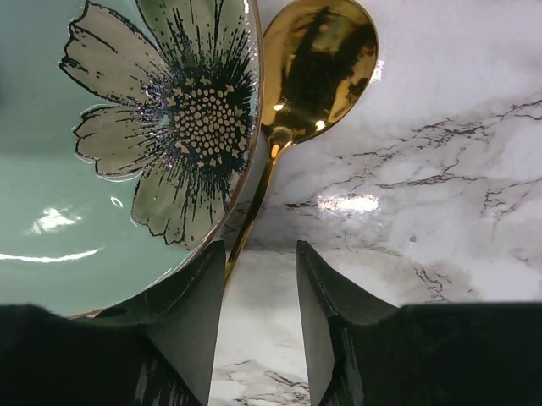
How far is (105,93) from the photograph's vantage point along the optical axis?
0.119 meters

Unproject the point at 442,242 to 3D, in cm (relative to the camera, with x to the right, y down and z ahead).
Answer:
(8.1, 1.8, 15.9)

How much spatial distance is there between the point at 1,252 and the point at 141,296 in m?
0.098

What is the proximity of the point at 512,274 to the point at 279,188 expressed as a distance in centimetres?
12.9

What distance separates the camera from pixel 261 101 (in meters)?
0.107

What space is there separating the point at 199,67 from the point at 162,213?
5.8cm

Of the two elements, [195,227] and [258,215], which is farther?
[258,215]

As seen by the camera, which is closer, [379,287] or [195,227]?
[195,227]

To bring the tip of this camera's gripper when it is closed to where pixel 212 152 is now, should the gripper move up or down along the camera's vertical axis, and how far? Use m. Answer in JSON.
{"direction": "up", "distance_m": 0.039}

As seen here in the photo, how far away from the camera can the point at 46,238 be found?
140mm

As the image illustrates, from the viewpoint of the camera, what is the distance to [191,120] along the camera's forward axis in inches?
4.72

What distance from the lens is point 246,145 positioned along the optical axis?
0.112 metres

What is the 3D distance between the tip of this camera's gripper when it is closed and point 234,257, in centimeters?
1.7

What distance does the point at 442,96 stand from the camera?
0.131 m

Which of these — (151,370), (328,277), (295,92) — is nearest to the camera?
(151,370)

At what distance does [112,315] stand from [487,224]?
16.1 centimetres

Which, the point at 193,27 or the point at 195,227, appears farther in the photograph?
the point at 195,227

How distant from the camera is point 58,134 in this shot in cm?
12.4

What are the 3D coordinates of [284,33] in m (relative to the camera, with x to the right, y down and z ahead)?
(0.004, -0.059, 0.114)

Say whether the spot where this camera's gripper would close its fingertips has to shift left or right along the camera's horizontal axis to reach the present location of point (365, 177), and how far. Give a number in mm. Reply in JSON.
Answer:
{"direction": "right", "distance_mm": 46}

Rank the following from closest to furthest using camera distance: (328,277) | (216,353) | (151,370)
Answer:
(151,370) → (328,277) → (216,353)

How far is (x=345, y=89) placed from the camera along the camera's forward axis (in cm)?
12.2

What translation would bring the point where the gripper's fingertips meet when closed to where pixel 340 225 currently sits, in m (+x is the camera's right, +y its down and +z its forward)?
(0.037, -0.010, 0.004)

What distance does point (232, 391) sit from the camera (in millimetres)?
199

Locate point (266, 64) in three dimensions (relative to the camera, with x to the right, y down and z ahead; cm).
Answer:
(-0.2, -5.0, 11.7)

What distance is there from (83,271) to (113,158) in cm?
5.3
